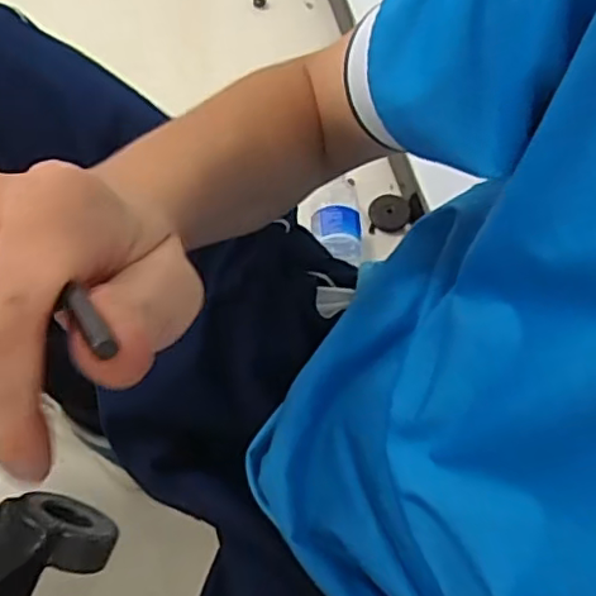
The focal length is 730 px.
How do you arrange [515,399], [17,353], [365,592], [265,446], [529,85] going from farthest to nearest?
[265,446] > [365,592] > [515,399] > [529,85] > [17,353]

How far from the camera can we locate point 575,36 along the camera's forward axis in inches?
10.64

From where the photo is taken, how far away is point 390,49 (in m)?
0.34

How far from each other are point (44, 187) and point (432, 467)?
0.28m

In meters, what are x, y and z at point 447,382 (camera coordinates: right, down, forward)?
(0.078, 0.044, 0.389)

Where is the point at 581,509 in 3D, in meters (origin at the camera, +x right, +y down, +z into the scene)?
(0.118, 0.088, 0.313)

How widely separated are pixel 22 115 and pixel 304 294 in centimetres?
20.0

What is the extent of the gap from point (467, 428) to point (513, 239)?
9.7cm

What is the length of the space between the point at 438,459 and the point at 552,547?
0.07 metres

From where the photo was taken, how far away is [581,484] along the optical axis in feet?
1.02

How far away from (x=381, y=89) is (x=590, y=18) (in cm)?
10.0

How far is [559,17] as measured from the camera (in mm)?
270

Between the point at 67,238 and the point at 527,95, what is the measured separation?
21.1 centimetres

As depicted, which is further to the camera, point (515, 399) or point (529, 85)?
point (515, 399)

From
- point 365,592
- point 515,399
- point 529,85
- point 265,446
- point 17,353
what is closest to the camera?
point 17,353

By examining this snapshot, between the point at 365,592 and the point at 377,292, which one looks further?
the point at 377,292

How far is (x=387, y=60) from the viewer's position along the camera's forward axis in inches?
13.26

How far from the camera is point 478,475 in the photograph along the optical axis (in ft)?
1.19

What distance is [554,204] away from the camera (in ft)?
0.98

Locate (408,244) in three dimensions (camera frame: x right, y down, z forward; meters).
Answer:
(0.071, -0.035, 0.478)

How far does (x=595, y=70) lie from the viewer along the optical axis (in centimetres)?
26.7

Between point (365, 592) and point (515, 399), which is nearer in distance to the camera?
point (515, 399)

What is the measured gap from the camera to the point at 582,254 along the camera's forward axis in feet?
0.96
